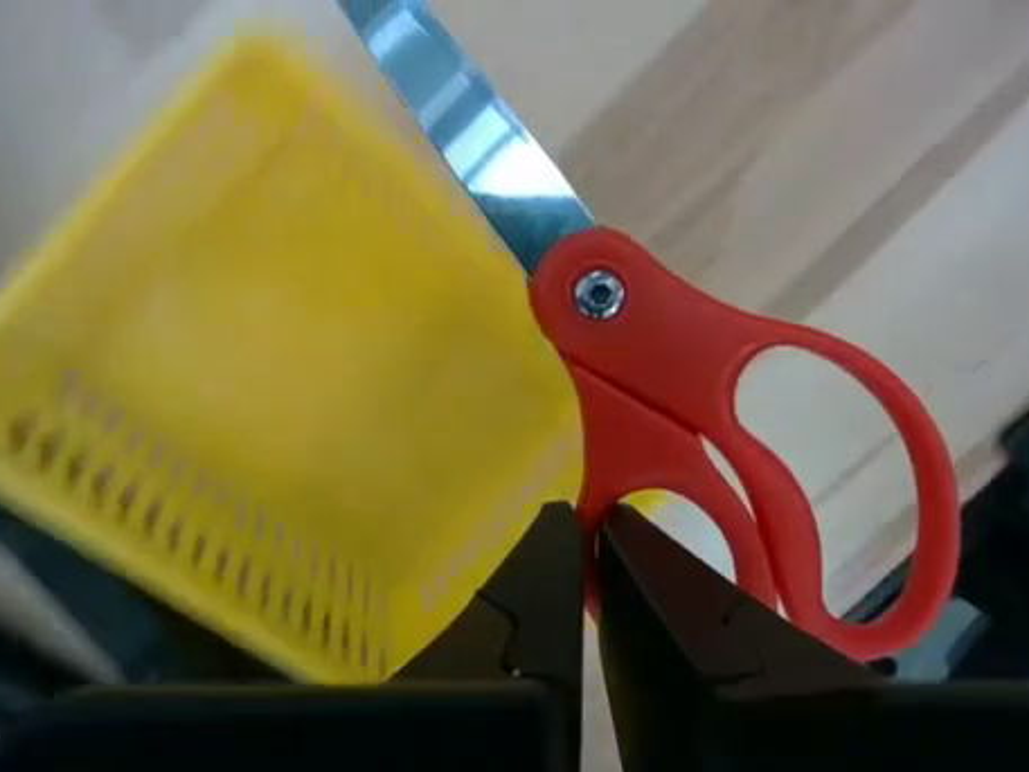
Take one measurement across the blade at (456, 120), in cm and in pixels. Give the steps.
Real span ~ 1.1 cm
Edge pixels: (431, 140), (494, 93)
Span in the image = sqrt((494 - 431)**2 + (140 - 93)**2) = 79 px
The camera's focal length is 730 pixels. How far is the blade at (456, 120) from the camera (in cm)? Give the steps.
Distance from the camera = focal length * real span / span in the image = 730 * 1.1 / 79 = 10.2 cm
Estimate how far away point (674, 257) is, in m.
0.244
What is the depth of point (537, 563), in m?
0.083
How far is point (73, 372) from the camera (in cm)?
19.5
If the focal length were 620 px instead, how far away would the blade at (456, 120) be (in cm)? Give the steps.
Distance from the camera = focal length * real span / span in the image = 620 * 1.1 / 79 = 8.6 cm
